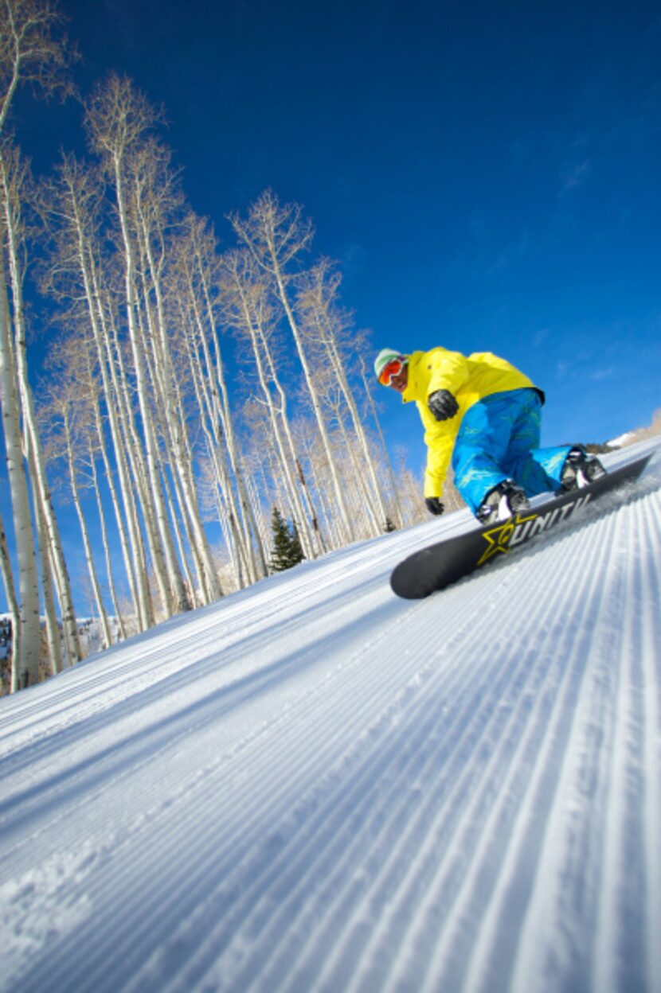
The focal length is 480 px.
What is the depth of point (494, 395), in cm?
269.3
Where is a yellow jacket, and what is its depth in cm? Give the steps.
Pixel: (465, 393)
Opposite edges: (425, 495), (477, 352)
Size in pixels = sqrt((477 - 425)^2 + (495 - 352)^2) = 152 px
True size ≈ 85.8 cm
Distance from the camera = focal length * true size / size in pixels = 480 * 85.8 / 152 = 270.9 cm
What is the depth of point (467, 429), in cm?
263.1
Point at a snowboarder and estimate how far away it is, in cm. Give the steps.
Pixel: (483, 431)
Opposite edges: (381, 349), (555, 491)
Size in pixels = sqrt((555 - 381)^2 + (491 - 349)^2) = 225 px
True size ≈ 124.2 cm
Distance from the camera = focal length * true size / size in pixels = 480 * 124.2 / 225 = 265.0 cm
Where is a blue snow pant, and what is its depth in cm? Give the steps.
Pixel: (505, 447)
Opposite edges: (459, 489), (541, 414)
Size in pixels = sqrt((541 - 459)^2 + (489 - 414)^2) = 111 px
True size ≈ 61.6 cm
Distance from the camera = focal length * true size / size in pixels = 480 * 61.6 / 111 = 266.4 cm
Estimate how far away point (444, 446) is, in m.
2.70
